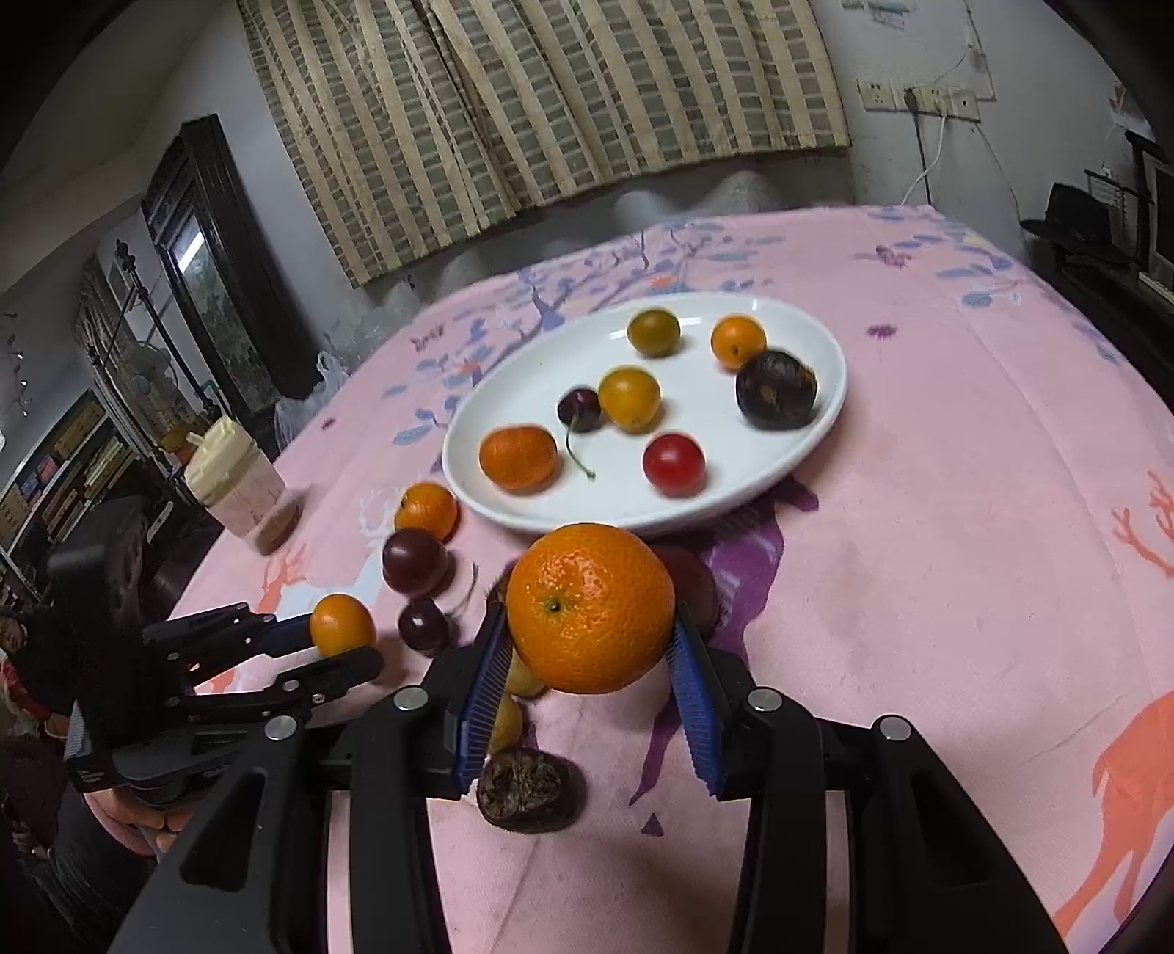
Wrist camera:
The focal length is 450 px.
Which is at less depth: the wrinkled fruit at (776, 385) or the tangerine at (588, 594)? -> The tangerine is nearer the lens.
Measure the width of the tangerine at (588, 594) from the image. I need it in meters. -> Roughly 0.042m.
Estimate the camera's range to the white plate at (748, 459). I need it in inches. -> 8.8in from the camera.
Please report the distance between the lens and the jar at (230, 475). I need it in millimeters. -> The depth is 300mm.
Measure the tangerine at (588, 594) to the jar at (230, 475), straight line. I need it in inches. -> Approximately 14.7in.
